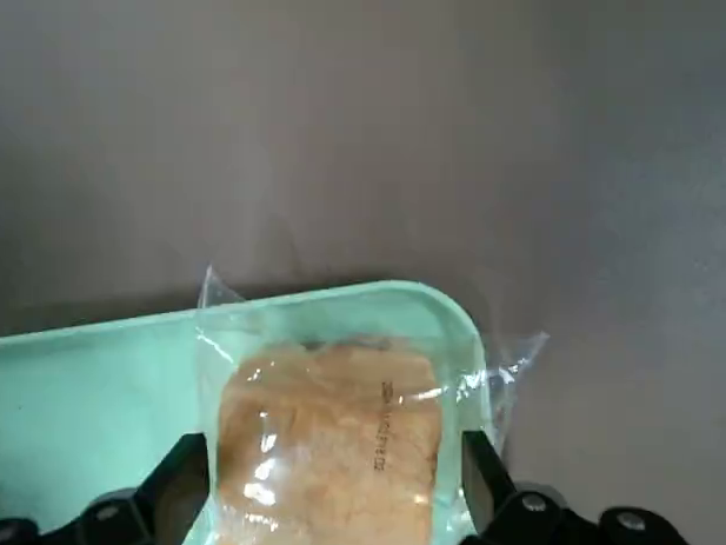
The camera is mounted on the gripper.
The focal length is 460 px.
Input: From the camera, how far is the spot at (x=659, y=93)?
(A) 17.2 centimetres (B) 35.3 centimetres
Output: (A) 17.2 centimetres
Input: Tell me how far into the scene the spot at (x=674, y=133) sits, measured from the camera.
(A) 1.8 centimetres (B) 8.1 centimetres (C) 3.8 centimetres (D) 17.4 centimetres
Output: (D) 17.4 centimetres
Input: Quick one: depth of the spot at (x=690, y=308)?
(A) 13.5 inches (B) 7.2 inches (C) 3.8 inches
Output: (B) 7.2 inches
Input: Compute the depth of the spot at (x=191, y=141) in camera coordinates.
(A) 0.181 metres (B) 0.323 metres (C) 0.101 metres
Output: (A) 0.181 metres
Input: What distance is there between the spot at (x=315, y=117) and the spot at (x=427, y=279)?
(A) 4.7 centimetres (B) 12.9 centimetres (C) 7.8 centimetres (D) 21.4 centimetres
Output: (C) 7.8 centimetres
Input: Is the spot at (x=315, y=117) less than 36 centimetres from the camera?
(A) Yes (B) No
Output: (A) Yes
